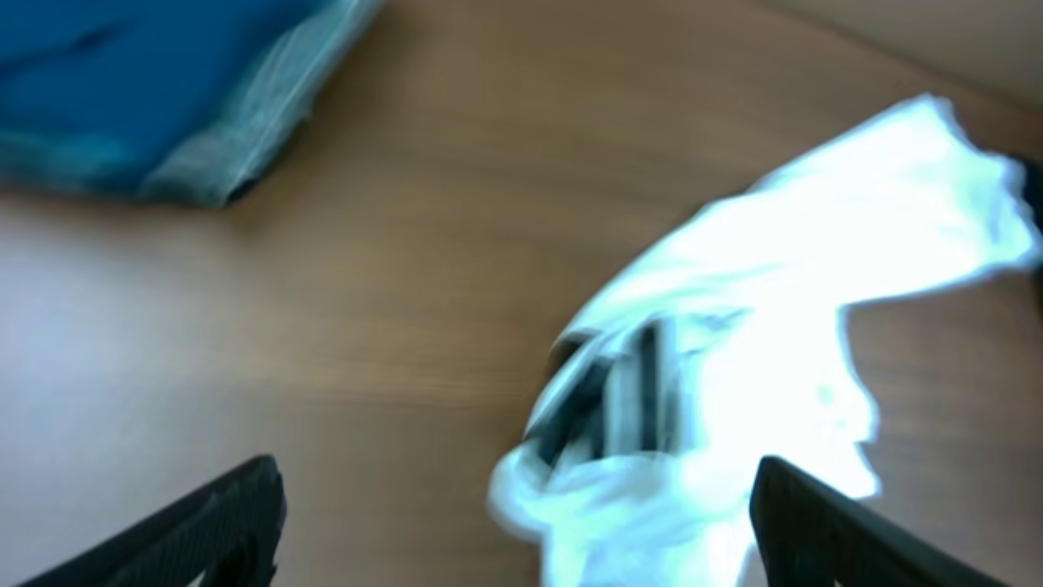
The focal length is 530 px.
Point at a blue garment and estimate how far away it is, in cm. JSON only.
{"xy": [121, 67], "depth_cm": 19.4}
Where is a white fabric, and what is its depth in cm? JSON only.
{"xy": [888, 217], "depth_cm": 47.3}
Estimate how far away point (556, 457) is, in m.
0.30
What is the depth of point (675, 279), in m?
0.37
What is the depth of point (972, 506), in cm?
43.5
